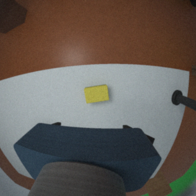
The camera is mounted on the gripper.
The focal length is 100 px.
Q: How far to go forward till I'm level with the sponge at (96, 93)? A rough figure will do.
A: About 24 cm.
